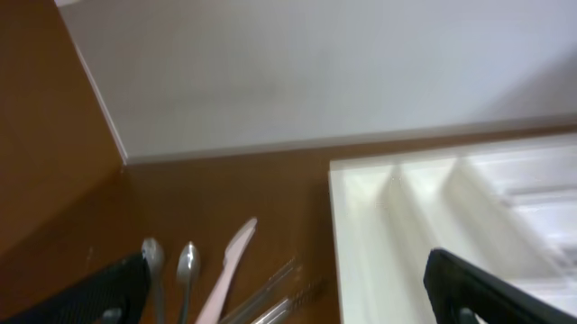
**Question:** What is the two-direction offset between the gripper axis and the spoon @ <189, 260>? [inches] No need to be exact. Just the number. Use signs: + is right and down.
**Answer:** [-5, 7]

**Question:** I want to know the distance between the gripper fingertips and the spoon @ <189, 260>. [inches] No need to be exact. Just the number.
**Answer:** 11

